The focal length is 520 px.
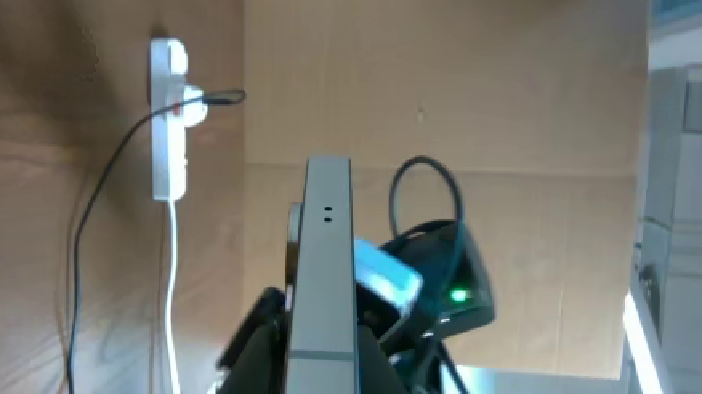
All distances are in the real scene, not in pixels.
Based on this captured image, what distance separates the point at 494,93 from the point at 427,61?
0.464ft

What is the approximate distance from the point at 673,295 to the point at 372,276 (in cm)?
352.3

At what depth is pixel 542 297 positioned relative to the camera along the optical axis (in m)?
1.056

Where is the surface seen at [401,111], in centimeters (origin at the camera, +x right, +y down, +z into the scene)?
(9.7, -16.9, 102.6)

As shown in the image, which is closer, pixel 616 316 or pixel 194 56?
pixel 194 56

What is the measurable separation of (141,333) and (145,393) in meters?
0.081

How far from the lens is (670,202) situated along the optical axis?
10.315 feet

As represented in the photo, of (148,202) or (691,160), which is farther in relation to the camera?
(691,160)

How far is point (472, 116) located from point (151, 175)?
62.1cm

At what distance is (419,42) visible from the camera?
1001mm

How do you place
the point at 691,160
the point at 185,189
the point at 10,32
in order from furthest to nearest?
the point at 691,160 → the point at 185,189 → the point at 10,32

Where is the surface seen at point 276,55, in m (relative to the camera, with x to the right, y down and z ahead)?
(-0.152, -0.287, 1.033)

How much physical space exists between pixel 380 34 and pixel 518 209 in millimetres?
432

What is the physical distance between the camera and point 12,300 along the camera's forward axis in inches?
15.94

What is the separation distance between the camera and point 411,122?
102.8 centimetres

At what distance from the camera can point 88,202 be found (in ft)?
1.664

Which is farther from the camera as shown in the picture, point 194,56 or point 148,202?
point 194,56

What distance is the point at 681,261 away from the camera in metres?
3.139

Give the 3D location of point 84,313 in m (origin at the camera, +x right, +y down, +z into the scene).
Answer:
(-0.270, 0.117, 0.513)

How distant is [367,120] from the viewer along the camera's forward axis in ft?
3.402

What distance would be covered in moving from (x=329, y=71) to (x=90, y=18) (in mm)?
584

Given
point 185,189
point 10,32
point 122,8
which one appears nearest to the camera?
point 10,32

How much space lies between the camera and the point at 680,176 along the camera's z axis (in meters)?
3.068
